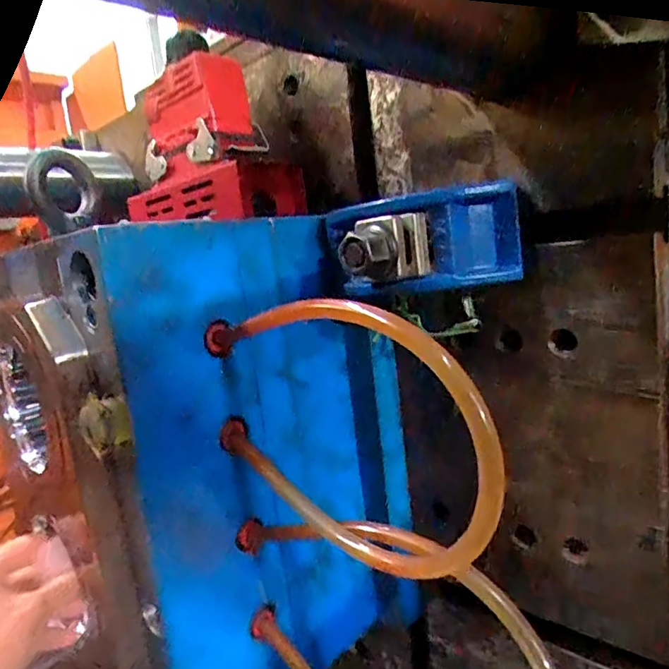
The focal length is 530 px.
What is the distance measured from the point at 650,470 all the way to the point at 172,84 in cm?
43.1

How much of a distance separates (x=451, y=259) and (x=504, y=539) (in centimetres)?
20.7

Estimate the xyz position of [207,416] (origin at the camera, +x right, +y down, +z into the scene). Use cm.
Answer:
(-7.8, 5.0, 32.9)

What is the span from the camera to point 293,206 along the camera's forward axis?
1.359 feet

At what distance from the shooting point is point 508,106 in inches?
12.96

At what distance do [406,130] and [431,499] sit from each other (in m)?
0.283

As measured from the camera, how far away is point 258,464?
1.053ft

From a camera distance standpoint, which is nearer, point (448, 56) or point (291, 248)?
point (448, 56)

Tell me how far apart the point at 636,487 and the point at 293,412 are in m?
0.221

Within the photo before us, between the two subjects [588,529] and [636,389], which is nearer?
[636,389]

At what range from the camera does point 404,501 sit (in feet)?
1.402

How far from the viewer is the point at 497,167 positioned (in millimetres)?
346

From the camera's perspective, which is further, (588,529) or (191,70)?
(191,70)

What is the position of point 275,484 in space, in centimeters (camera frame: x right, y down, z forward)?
(-3.5, 8.8, 31.2)

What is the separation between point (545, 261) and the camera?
0.323 metres

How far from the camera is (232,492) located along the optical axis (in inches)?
13.61

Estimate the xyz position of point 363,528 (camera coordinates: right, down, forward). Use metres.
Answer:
(0.017, 0.111, 0.306)

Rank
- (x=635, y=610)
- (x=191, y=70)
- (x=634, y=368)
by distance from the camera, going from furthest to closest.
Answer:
(x=191, y=70) > (x=635, y=610) > (x=634, y=368)

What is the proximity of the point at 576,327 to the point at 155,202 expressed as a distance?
1.121ft

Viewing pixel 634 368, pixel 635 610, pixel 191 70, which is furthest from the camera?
pixel 191 70

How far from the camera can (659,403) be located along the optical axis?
299mm

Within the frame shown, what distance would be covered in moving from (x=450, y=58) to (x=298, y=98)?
0.164 m

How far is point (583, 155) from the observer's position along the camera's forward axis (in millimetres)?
333
